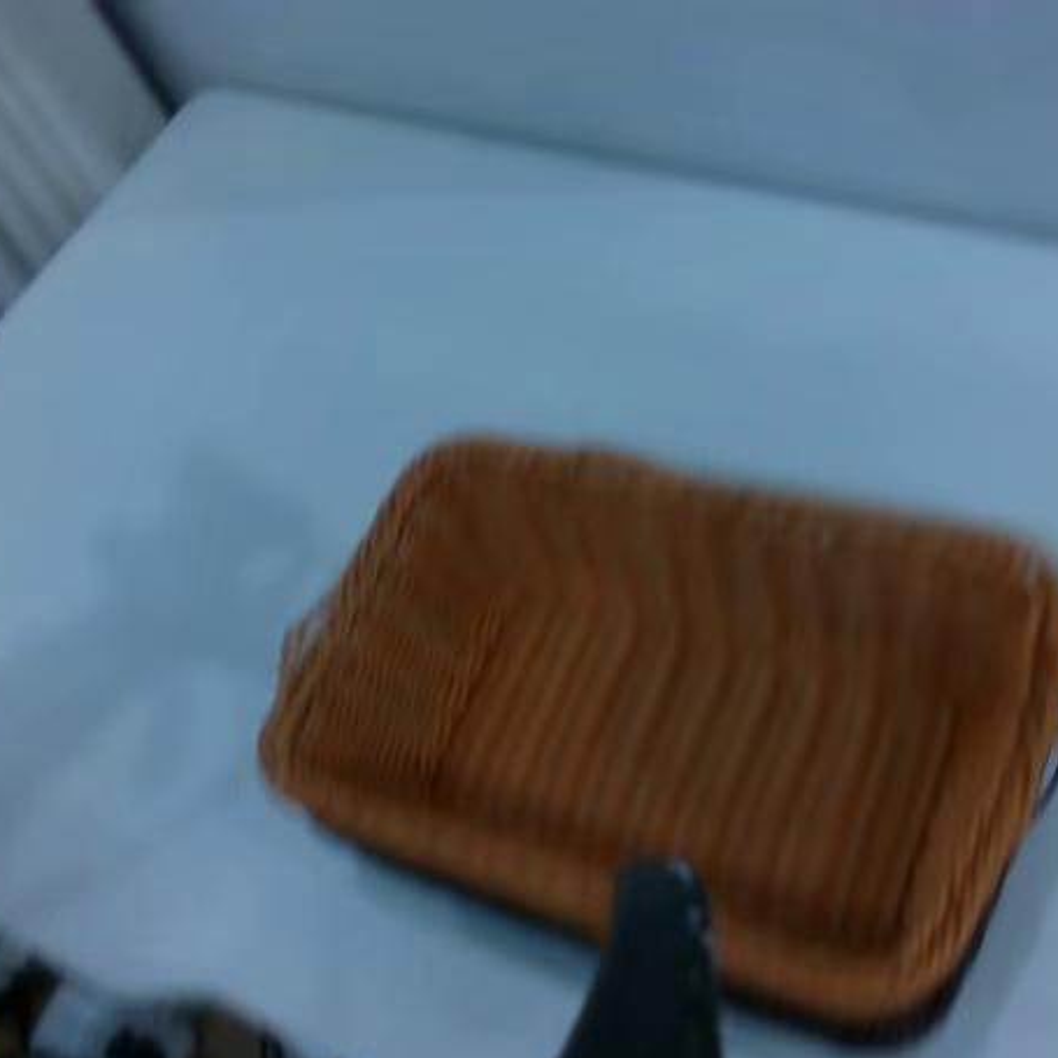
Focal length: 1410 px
Prompt: Am I right that the brown basket is wider than 0.1 metres?
Response: Yep

Prompt: Let me know the length of the brown basket. Use m. Tell me briefly.
Response: About 0.303 metres.

Prompt: What distance separates the brown basket from the camera, in m? Tell me briefly.
Response: Looks like 0.681 metres.

